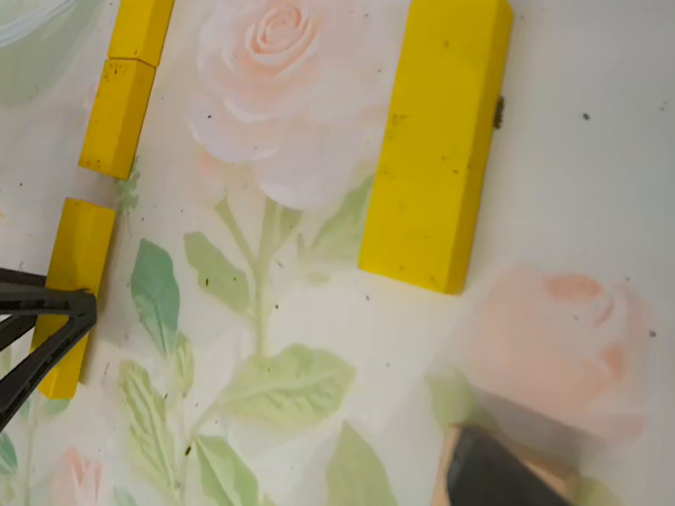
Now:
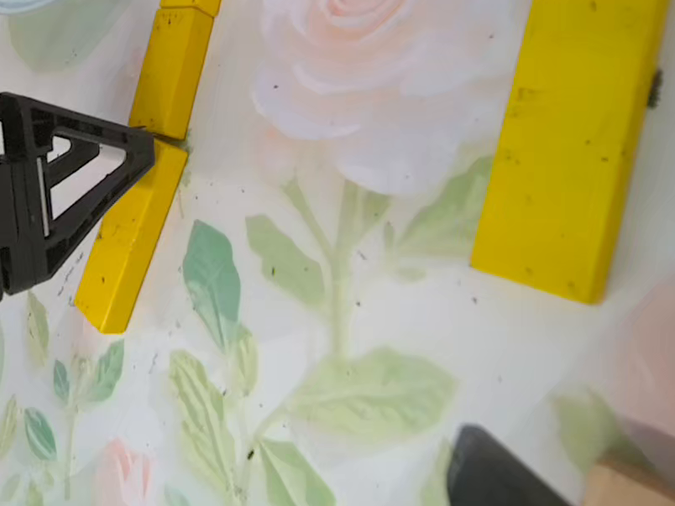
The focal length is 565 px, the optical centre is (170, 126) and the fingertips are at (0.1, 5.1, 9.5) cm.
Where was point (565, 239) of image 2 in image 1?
[428, 240]
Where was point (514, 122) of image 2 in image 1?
[389, 143]
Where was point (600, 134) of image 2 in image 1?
[452, 150]
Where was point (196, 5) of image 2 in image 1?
[138, 57]
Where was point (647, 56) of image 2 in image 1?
[489, 85]
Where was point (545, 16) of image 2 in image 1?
[411, 54]
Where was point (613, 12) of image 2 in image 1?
[461, 49]
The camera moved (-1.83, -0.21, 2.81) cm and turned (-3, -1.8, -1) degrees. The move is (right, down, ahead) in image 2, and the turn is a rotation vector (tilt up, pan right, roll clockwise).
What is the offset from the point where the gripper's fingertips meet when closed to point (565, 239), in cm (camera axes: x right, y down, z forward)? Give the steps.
Match in image 1: (428, 240)
Lens distortion: small
Corrected for the turn = (428, 240) rotated by (3, 1.8, 1) degrees = (445, 216)
Shift in x = 445 - 565 = -120 px
Pixels from centre = 445 - 170 = 275 px
Depth = (focal length × move right - pixels from centre × move ahead) / shift = (565 × (-1.83) - 275 × 2.81) / (-120) = (-1033.95 - 772.75) / (-120) = -1806.7 / (-120) = 15.1 cm
Right of the camera ≈ 10.6 cm
Down from the camera ≈ 2.8 cm
Offset = (right, down, depth) - fingertips = (10.6, 2.8, 15.1) - (0.1, 5.1, 9.5) = (10.5, -2.3, 5.6) cm
Is that point where the fingertips would close? no
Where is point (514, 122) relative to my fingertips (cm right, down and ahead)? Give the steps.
Match in image 1: (389, 143)
Lens distortion: small
Corrected for the turn = (389, 143) rotated by (3, 1.8, 1) degrees = (410, 117)
Shift in x = 410 - 514 = -104 px
Pixels from centre = 410 - 170 = 240 px
Depth = (focal length × move right - pixels from centre × move ahead) / shift = (565 × (-1.83) - 240 × 2.81) / (-104) = (-1033.95 - 674.4) / (-104) = -1708.35 / (-104) = 16.4 cm
Right of the camera = (x - centre x) × depth / focal length = (514 - 170) × 16.4 / 565 = 10.0 cm
Down from the camera = (y - centre y) × depth / focal length = (122 - 126) × 16.4 / 565 = -0.1 cm
Offset = (right, down, depth) - fingertips = (10.0, -0.1, 16.4) - (0.1, 5.1, 9.5) = (9.9, -5.2, 6.9) cm
Is that point where the fingertips would close? no
